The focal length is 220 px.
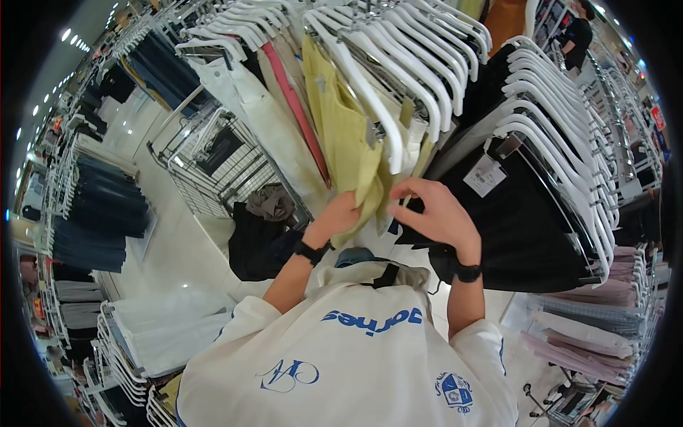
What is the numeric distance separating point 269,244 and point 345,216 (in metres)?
0.46

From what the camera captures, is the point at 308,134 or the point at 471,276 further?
the point at 308,134

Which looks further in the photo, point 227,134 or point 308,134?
point 227,134

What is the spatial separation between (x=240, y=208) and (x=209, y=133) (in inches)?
16.41

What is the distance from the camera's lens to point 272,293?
0.38 metres

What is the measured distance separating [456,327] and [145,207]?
229.3cm

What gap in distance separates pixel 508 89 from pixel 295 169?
680mm

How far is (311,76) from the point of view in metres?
0.42

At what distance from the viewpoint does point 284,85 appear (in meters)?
0.47

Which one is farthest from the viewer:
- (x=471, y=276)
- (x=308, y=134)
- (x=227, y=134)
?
(x=227, y=134)

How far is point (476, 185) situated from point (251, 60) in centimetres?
53.2

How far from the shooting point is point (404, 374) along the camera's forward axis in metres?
0.19

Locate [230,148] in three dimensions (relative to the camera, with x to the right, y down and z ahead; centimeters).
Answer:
(-57.7, -32.9, 98.7)

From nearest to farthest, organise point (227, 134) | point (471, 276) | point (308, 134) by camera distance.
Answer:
point (471, 276) → point (308, 134) → point (227, 134)

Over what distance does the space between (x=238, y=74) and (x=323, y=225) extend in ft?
1.17

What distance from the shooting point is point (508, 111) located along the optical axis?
250mm

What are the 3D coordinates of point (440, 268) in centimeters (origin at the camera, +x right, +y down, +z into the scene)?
(16.3, 9.4, 33.3)

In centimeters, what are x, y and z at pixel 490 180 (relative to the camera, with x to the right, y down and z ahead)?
(26.8, -5.7, 33.1)

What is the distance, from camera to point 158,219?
5.280 feet

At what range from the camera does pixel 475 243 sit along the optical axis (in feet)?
0.93

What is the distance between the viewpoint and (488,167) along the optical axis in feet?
1.03

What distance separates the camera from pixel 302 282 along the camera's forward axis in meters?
0.40
